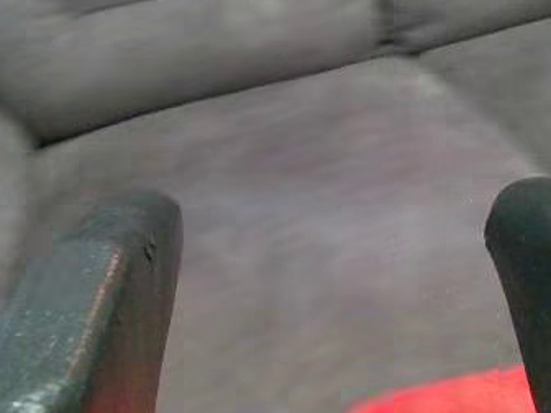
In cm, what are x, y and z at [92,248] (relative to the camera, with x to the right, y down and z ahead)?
(-2.0, 0.5, 7.4)

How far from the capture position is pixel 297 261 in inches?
19.76

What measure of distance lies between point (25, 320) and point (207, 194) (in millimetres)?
523

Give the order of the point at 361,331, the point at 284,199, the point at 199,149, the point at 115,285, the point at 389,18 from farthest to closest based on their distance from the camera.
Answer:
1. the point at 389,18
2. the point at 199,149
3. the point at 284,199
4. the point at 361,331
5. the point at 115,285

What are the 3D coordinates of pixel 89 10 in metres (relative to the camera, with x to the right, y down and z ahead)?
(-0.198, -0.209, 0.704)

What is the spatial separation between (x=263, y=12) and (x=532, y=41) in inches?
12.91

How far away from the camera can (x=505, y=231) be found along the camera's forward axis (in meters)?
0.097

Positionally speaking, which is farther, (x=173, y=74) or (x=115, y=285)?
(x=173, y=74)

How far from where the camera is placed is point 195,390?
17.17 inches

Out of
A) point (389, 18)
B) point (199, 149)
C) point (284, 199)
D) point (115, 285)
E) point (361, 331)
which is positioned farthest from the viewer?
point (389, 18)

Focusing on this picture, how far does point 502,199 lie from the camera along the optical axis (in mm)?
100

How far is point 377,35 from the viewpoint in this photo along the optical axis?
32.45 inches

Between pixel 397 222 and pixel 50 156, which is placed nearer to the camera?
pixel 397 222

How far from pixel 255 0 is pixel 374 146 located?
25.1 centimetres

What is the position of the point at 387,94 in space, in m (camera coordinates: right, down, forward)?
(0.125, -0.125, 0.732)

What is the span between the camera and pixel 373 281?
0.481 m

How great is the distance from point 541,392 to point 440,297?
1.283ft

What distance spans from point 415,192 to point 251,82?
0.301 m

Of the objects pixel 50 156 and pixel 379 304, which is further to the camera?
pixel 50 156

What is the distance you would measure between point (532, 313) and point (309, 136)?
0.573m

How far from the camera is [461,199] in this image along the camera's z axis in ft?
1.773

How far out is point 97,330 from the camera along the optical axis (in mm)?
63

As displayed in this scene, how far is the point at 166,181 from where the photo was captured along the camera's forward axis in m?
0.621
